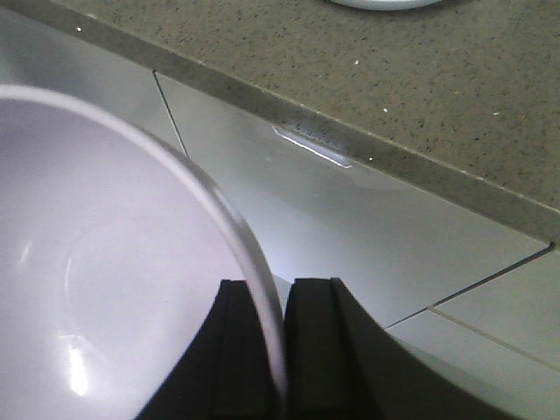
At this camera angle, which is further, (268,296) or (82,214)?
(82,214)

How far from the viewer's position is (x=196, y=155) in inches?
22.27

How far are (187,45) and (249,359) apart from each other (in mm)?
338

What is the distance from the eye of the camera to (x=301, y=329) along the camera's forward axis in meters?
0.091

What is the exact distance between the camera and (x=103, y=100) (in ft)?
1.817

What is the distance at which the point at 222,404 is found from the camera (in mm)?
69

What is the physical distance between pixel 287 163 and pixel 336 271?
0.327m

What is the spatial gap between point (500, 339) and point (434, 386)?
0.680 metres

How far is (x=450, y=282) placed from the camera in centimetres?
54.4

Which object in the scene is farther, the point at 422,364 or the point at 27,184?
the point at 27,184

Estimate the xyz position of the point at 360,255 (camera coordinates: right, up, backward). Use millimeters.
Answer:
(115, -84, -609)

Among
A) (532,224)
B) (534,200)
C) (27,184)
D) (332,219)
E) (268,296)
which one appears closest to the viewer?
(268,296)

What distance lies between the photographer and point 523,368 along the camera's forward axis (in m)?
0.723

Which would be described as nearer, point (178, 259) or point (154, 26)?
point (178, 259)

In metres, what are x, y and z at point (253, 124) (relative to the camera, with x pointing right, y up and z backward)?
(-0.024, 0.068, -0.416)

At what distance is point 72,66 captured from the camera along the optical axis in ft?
1.653

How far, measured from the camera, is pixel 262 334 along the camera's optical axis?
0.089 m

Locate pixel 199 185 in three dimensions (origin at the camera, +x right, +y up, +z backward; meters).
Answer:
(-0.018, 0.002, -0.099)

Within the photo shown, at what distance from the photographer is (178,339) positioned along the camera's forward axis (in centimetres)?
15.5

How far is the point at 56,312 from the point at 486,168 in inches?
11.50

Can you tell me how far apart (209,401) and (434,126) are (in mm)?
309

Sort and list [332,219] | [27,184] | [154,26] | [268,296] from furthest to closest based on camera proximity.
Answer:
[332,219], [154,26], [27,184], [268,296]

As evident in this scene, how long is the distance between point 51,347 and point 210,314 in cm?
9.9
